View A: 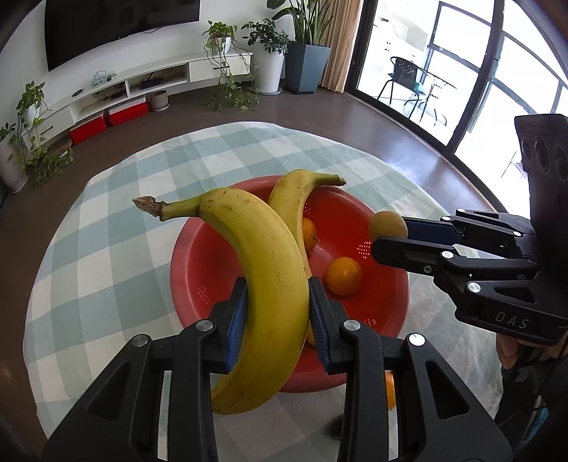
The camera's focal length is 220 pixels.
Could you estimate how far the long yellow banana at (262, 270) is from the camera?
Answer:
The z-distance from the camera to the long yellow banana at (262, 270) is 106mm.
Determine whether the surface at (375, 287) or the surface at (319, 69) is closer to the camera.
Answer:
Between the surface at (375, 287) and the surface at (319, 69), the lens is nearest to the surface at (375, 287).
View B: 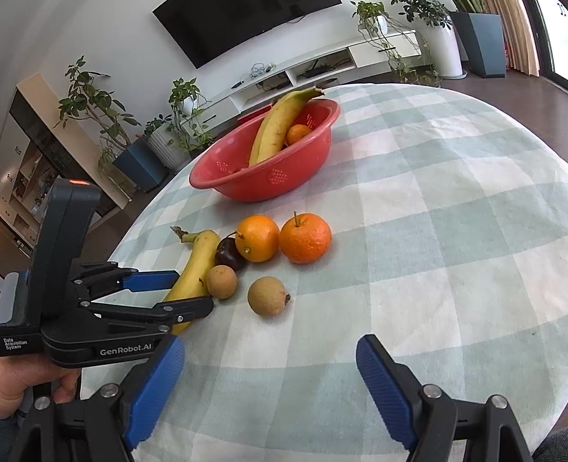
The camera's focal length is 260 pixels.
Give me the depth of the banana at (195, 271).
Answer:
The banana at (195, 271) is at a depth of 218mm.
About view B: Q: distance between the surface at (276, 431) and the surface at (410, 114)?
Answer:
As the crow flies, the surface at (276, 431) to the surface at (410, 114) is 378mm.
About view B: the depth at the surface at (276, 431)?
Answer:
The estimated depth of the surface at (276, 431) from the camera is 115mm.
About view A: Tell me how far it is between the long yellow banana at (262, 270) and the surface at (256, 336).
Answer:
The vector from the long yellow banana at (262, 270) to the surface at (256, 336) has a length of 33mm.
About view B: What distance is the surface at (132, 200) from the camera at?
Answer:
The surface at (132, 200) appears at a camera distance of 2772mm.
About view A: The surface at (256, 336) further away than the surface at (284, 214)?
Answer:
No
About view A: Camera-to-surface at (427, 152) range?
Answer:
The z-distance from the camera to the surface at (427, 152) is 1604mm.
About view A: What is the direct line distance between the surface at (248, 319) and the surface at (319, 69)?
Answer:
A string stretched from the surface at (248, 319) to the surface at (319, 69) would measure 2372mm.
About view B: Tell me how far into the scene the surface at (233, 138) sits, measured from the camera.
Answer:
From where the picture was taken, the surface at (233, 138) is about 370mm away.
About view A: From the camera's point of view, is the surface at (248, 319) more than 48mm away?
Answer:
Yes
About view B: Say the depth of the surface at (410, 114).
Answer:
Seen from the camera, the surface at (410, 114) lies at a depth of 304mm.
